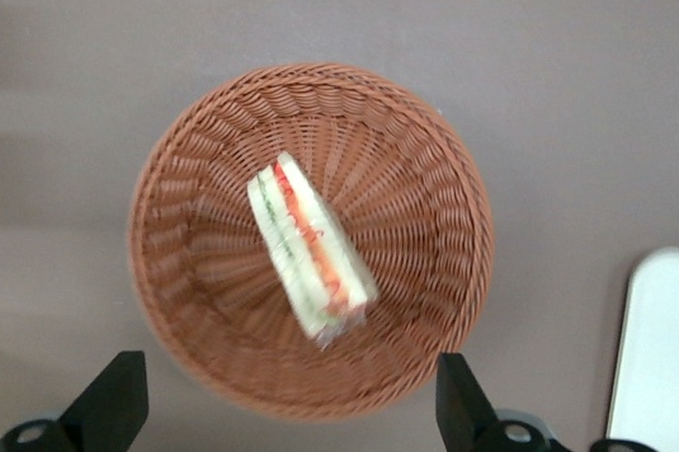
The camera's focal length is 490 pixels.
Should the robot plan a wider path for the round reddish-brown wicker basket at [429, 182] than for the sandwich?
yes

From a fixed spot the same distance from both, which of the round reddish-brown wicker basket at [429, 182] or the sandwich would need more zoom to fill the frame?
the sandwich

